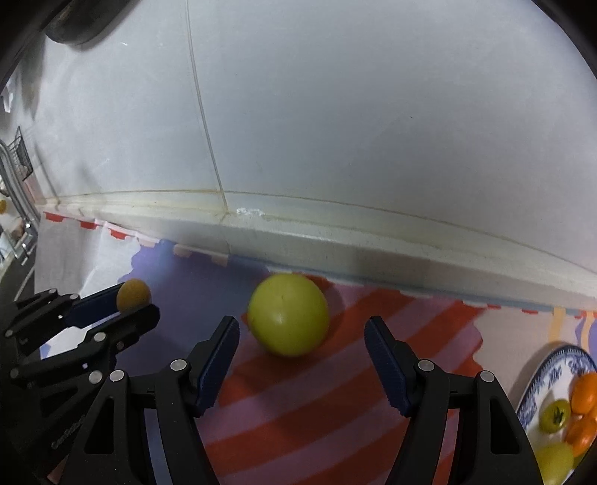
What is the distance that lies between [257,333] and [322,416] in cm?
6.2

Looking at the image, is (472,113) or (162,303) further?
(162,303)

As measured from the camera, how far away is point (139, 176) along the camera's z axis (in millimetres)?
166

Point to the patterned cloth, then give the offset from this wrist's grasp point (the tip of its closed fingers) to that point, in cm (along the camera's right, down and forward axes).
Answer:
[298, 409], offset (-0.3, 5.1, -1.8)

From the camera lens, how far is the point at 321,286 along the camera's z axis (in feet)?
0.525

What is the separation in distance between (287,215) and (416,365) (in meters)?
0.121

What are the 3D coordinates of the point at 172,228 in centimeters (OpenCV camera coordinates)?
(-11.6, -2.6, 18.1)

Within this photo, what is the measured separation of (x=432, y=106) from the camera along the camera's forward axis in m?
0.079

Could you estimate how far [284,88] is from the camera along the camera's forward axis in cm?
9.4

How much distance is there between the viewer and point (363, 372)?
0.405 ft

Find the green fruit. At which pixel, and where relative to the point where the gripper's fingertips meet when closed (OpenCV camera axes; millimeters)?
(288, 313), offset (-8, -8, -16)

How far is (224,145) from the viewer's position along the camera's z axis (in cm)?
12.8

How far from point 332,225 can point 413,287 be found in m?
0.073

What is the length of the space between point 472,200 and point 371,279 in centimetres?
8.7

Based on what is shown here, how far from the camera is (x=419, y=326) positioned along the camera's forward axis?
0.137 m

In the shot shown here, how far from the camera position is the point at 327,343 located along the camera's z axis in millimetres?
138

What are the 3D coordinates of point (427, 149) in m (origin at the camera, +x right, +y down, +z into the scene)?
(0.064, -0.055, 0.096)

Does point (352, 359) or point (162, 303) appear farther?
point (162, 303)

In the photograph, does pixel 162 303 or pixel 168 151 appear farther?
pixel 162 303
